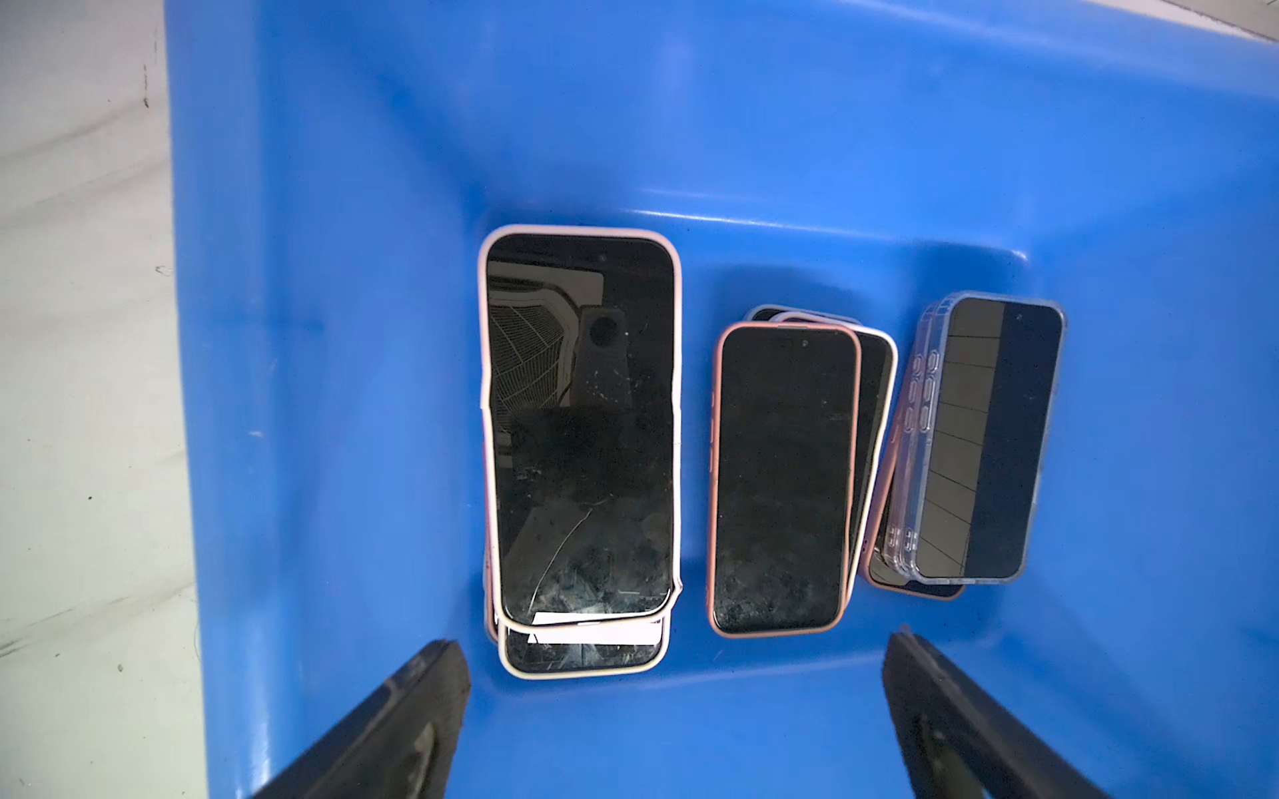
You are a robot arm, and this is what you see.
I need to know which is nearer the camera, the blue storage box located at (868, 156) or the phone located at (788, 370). blue storage box
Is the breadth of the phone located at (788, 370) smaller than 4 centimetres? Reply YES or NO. NO
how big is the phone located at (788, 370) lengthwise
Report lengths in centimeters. 14.9
